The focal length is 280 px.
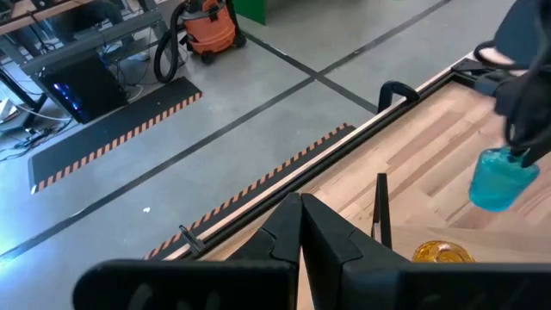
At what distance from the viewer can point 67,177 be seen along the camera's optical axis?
208.7 centimetres

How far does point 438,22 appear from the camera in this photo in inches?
102.03

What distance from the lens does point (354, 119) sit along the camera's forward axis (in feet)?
6.391

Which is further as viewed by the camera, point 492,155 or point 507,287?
point 492,155

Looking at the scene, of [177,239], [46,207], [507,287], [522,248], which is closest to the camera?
[507,287]

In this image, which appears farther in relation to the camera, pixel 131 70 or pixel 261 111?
pixel 131 70

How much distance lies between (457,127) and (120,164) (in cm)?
214.6

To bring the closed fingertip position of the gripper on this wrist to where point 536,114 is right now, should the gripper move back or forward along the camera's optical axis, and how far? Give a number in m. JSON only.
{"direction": "forward", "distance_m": 0.178}

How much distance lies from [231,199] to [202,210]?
0.596ft

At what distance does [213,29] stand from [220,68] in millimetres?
388

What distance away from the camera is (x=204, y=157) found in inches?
77.41

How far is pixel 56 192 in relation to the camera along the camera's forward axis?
6.578 feet

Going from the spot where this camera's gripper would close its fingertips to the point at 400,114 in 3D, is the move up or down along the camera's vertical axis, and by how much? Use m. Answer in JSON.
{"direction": "up", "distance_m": 0.123}

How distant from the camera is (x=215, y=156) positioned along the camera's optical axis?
1.953 metres

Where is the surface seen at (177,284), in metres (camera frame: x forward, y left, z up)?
(0.034, 0.012, -0.016)

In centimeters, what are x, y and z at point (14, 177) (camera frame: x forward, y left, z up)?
(220.6, 210.4, -16.2)

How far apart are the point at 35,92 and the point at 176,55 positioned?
1.462 meters

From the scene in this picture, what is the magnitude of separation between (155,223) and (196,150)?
0.594 meters

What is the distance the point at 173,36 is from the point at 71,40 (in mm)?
856

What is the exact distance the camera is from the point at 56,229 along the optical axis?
1.782 meters

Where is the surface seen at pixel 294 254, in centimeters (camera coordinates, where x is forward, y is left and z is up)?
(6.1, -0.4, -2.1)

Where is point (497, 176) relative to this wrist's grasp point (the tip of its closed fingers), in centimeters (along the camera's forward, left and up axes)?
(27.5, -29.6, -0.8)

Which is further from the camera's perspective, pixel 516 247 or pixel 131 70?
pixel 131 70

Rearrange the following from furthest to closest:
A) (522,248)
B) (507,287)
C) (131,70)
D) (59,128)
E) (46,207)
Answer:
(131,70)
(59,128)
(46,207)
(522,248)
(507,287)

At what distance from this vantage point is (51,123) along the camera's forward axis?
2632 mm

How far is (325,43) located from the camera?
2698 millimetres

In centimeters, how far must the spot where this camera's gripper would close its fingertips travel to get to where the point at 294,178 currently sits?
48.6
